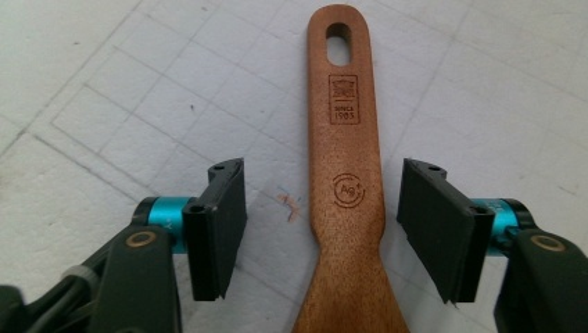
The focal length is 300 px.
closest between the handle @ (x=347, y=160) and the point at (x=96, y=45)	The handle @ (x=347, y=160).
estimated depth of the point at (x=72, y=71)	12.1 cm.
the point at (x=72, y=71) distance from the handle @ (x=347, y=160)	11.5 cm.
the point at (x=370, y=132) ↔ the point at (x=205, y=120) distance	6.2 cm.
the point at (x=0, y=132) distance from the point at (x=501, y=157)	19.0 cm.
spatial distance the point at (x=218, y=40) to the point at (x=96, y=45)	5.1 cm.
